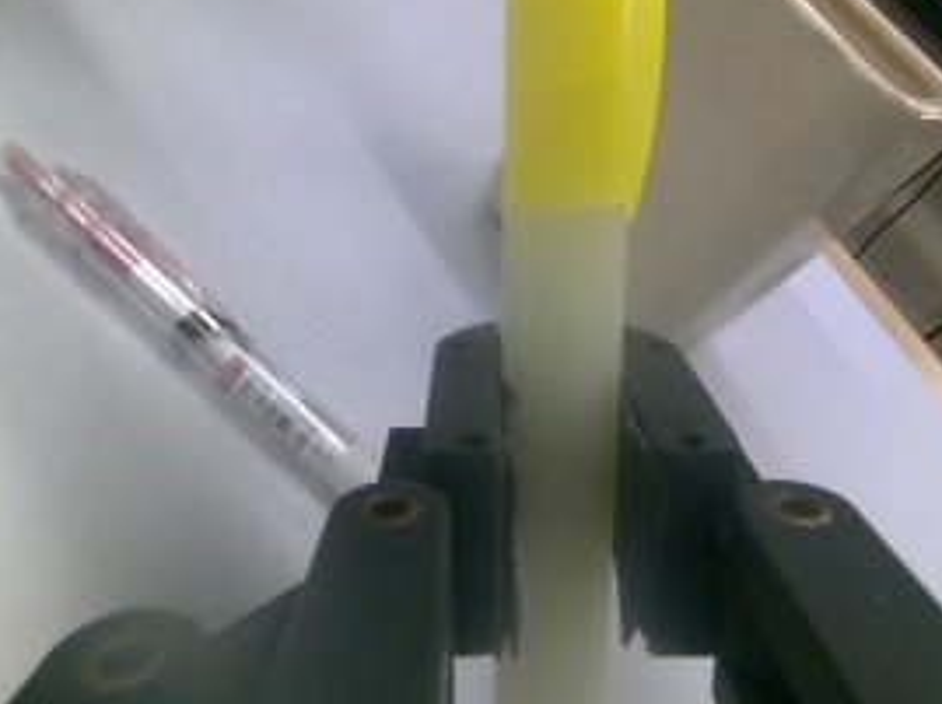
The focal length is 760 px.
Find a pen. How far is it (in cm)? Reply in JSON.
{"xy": [92, 225], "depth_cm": 15.6}
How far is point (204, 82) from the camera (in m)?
0.215
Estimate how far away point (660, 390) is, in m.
0.088
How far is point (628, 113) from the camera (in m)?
0.080
